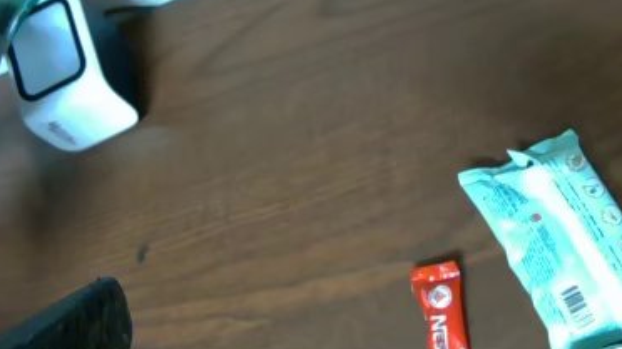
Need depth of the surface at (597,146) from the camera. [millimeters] ~348 millimetres
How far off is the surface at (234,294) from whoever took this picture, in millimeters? ~435 millimetres
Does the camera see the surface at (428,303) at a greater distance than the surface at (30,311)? no
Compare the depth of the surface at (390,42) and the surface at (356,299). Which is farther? the surface at (390,42)
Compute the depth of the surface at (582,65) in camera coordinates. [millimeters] ~371 millimetres
